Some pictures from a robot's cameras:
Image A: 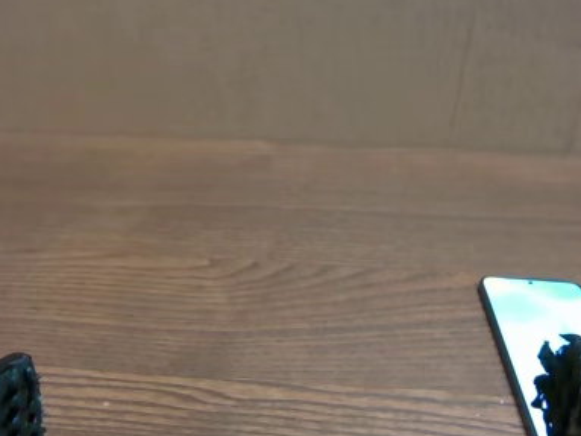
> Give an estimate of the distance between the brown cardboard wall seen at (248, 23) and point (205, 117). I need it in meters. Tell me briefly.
Around 0.126 m, point to point.
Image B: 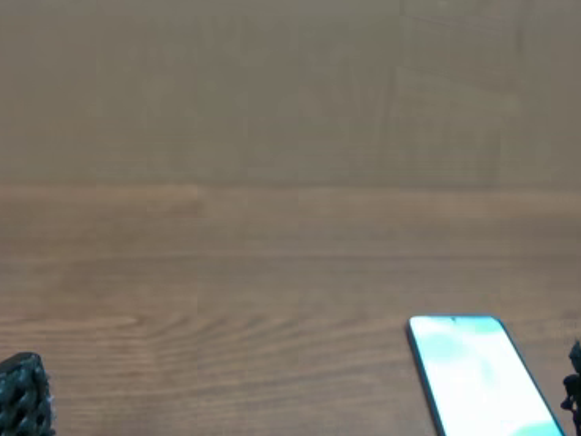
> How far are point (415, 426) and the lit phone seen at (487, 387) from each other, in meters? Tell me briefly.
Roughly 0.059 m in a straight line.
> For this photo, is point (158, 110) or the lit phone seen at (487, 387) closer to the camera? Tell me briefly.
The lit phone seen at (487, 387) is nearer.
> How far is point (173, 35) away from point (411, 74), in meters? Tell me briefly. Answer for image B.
About 0.273 m.
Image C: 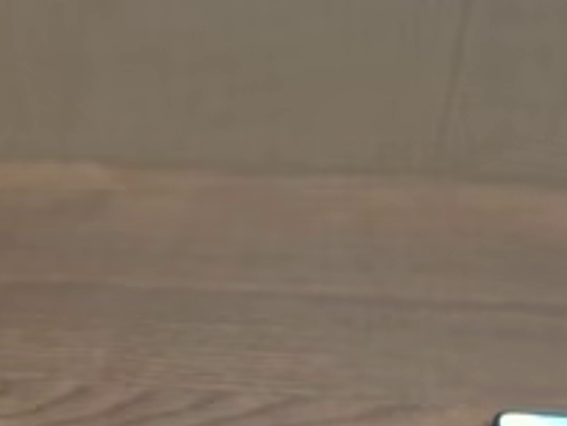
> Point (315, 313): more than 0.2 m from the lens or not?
Yes
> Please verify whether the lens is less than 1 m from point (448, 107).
Yes
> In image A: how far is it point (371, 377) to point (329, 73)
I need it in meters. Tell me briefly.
Somewhere around 0.379 m.
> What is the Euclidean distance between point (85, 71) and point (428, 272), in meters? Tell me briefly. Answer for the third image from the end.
approx 0.463 m
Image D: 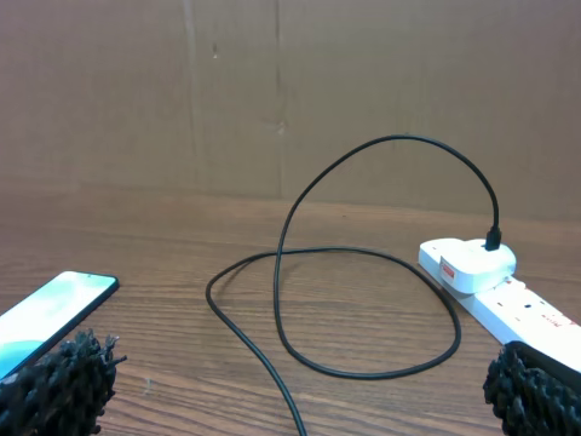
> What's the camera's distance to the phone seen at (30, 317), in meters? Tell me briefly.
The phone seen at (30, 317) sits about 0.389 m away.
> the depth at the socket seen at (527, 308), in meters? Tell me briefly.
About 0.348 m from the camera.
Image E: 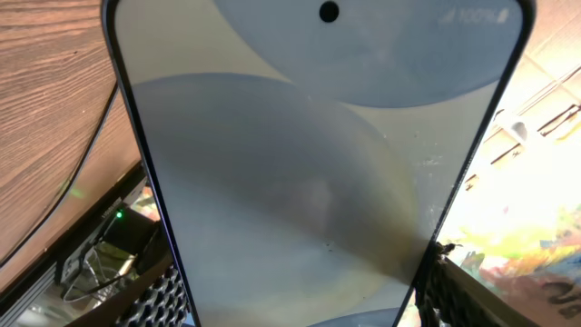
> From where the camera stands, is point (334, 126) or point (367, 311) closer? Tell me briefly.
point (334, 126)
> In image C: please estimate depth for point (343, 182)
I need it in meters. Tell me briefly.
Close to 0.619 m.
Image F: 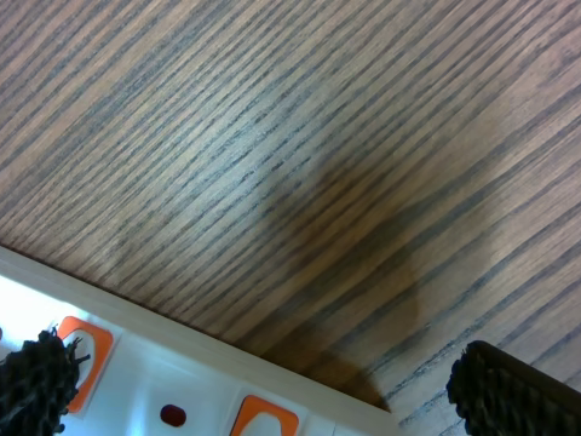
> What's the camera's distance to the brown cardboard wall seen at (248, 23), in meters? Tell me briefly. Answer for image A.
It's roughly 0.553 m from the lens.
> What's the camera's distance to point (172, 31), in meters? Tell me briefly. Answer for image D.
The camera is 0.593 m from point (172, 31).
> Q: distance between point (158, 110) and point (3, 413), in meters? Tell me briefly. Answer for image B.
It's about 0.552 m.
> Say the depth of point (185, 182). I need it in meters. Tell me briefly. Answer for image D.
Point (185, 182) sits about 0.692 m away.
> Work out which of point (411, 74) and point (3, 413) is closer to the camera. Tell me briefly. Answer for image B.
Point (3, 413), it seems.
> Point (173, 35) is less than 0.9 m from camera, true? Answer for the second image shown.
Yes
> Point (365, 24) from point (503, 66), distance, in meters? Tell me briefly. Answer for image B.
I'd say 0.173 m.
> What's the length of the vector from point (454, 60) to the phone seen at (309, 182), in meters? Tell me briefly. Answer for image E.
Around 0.044 m.
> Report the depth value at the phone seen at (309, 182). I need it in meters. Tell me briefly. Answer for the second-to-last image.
0.078 m or so.
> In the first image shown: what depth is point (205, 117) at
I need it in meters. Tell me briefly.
0.611 m or so.
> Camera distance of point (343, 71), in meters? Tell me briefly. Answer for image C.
Looks like 0.608 m.
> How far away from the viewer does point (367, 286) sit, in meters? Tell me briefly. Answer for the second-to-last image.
About 0.097 m.
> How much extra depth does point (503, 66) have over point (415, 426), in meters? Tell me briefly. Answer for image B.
Depth difference is 0.265 m.
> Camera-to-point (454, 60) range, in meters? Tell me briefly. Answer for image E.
0.064 m or so.
